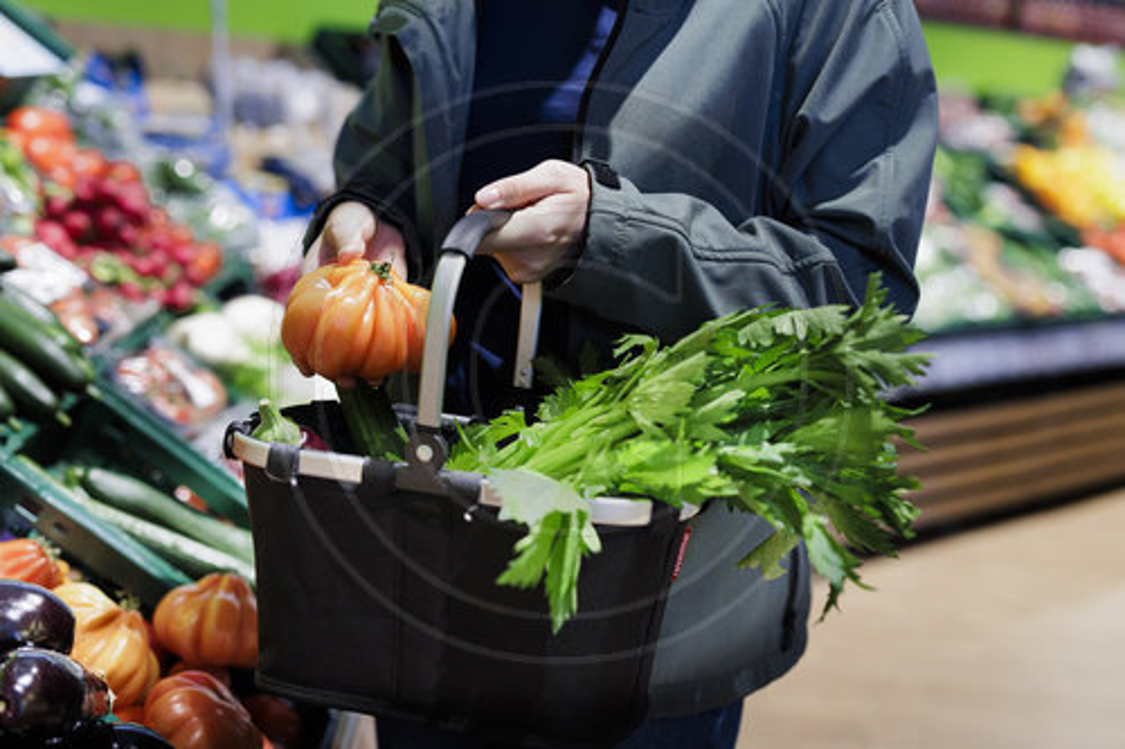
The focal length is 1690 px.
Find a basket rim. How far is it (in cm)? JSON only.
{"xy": [487, 491], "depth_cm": 120.1}
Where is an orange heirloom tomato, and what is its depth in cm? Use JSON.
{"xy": [354, 322], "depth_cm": 130.8}
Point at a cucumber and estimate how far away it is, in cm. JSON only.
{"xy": [169, 543], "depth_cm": 195.5}
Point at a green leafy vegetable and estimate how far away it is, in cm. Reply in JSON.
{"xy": [718, 441], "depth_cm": 129.1}
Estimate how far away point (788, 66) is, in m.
1.463
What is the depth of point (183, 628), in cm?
175.8
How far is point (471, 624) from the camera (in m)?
1.267
